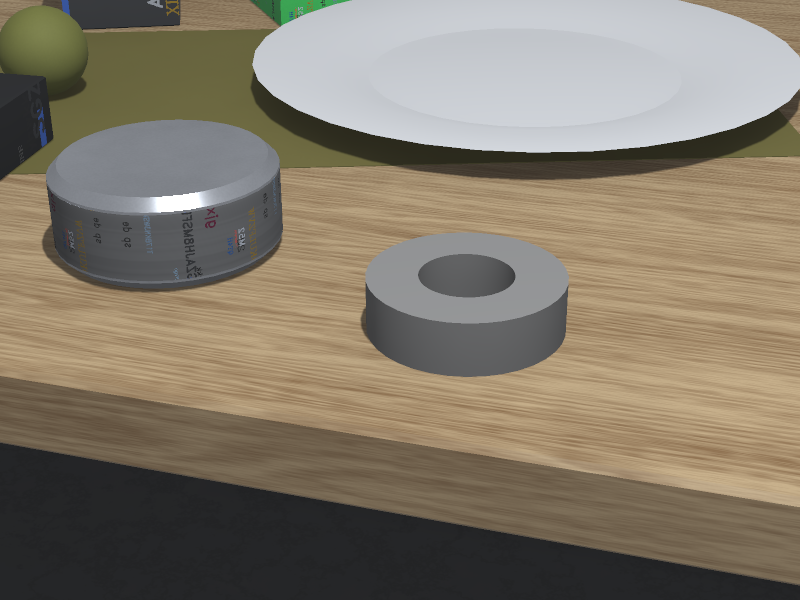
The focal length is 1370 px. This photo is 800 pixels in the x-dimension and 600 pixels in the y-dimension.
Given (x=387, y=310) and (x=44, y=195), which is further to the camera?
(x=44, y=195)

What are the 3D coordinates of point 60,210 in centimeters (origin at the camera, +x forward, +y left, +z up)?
(48.2, 12.0, 3.2)

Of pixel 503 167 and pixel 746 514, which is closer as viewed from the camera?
pixel 746 514

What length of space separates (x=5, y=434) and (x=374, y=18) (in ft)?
1.233

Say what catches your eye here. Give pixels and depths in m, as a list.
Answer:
- plate (529, 71): 0.683 m
- can (165, 203): 0.467 m

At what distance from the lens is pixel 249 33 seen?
2.488ft

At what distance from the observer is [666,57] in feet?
2.300

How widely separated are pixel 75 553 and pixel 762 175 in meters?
1.372

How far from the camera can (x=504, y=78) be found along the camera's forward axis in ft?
2.209

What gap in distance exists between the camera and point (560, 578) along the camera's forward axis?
1711 mm

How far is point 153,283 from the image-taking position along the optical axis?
1.568ft

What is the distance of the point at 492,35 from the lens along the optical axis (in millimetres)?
738

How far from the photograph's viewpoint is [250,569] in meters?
1.731

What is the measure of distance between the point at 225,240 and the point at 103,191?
0.148 ft

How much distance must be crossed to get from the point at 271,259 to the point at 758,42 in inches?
12.58

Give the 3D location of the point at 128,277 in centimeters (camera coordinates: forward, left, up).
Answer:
(47.7, 9.5, 0.8)

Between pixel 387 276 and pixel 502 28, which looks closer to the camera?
pixel 387 276

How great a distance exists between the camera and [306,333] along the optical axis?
45.4cm
